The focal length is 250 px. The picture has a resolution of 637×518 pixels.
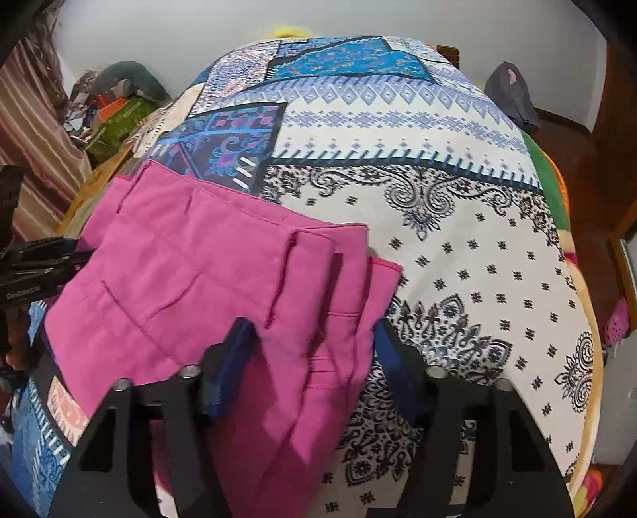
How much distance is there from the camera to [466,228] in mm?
128

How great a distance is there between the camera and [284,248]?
12.2cm

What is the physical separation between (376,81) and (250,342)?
0.240m

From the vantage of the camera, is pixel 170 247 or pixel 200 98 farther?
pixel 200 98

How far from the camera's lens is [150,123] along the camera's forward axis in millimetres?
745

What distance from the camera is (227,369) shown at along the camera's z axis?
0.259ft

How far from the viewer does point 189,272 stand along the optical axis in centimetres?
12.6

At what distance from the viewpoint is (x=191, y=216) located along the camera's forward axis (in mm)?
141

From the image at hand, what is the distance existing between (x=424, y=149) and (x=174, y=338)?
20.5 cm

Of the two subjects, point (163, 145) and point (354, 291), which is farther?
point (163, 145)

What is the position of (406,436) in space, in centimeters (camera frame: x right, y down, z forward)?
(4.4, 7.9, 8.7)

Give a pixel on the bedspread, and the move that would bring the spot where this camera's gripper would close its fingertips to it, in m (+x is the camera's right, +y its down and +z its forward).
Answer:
(458, 223), offset (0.089, -0.061, 0.001)

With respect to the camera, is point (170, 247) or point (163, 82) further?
point (163, 82)

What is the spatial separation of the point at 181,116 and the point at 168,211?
1.333ft

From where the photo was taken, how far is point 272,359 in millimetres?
105

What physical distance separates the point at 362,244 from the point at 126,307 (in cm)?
15.1

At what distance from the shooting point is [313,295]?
4.41 inches

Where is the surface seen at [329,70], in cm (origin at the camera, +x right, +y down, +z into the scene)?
(2.0, -22.1, 21.6)
